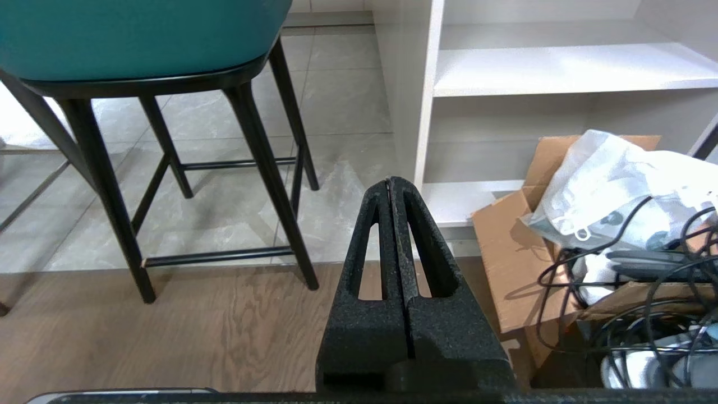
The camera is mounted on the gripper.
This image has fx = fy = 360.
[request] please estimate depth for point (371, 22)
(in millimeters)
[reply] Close to 2179 mm.
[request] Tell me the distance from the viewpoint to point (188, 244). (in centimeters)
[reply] 98.0 cm from the camera.
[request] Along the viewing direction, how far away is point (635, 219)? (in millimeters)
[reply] It's roughly 590 mm from the lens.
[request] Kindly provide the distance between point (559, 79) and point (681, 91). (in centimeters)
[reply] That's roughly 33.0 cm.
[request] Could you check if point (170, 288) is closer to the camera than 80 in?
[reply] Yes.
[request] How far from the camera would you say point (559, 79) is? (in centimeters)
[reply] It's about 63.9 cm away.
